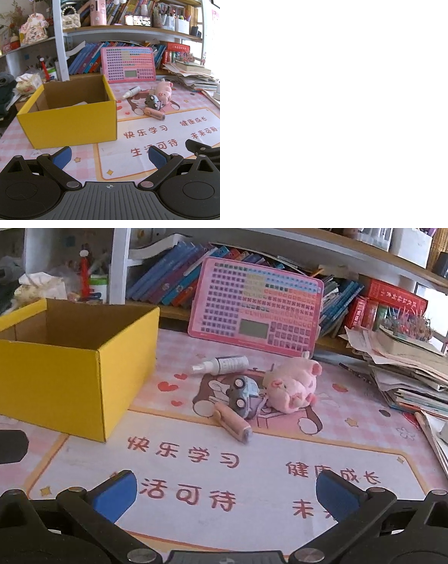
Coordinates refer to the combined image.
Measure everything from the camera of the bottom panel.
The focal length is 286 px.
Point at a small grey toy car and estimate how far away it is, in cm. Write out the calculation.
Pixel: (242, 393)
Edges: (234, 411), (249, 378)
Apparent span = sqrt((249 - 234)^2 + (411 - 378)^2) = 36 px
Actual span ≈ 5.3 cm
Depth = focal length * actual span / apparent span = 286 * 5.3 / 36 = 42.1 cm
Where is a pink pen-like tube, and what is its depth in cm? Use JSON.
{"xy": [233, 421], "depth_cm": 38.0}
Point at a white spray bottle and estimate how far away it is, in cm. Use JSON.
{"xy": [221, 364], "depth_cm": 51.8}
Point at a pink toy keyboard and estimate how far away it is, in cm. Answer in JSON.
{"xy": [256, 303], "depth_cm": 68.1}
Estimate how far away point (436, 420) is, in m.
0.503
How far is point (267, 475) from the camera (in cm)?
33.0
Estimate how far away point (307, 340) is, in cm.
68.9
